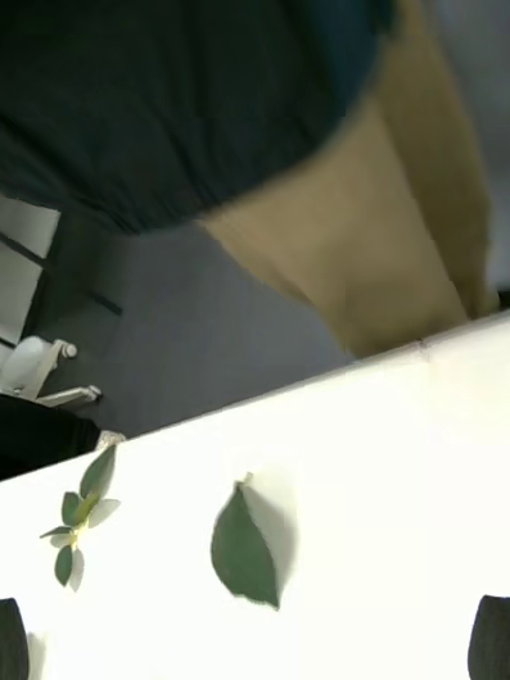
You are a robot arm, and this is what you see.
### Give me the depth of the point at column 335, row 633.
0.340 m

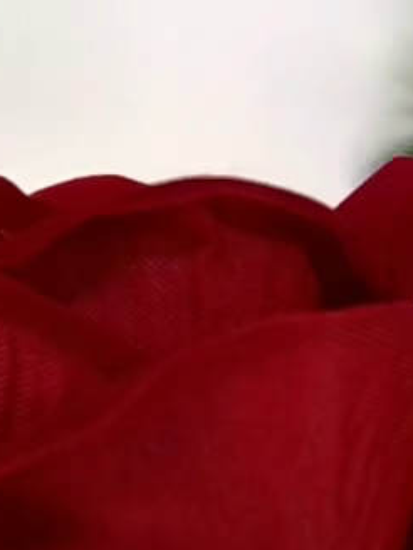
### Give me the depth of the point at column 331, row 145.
0.288 m

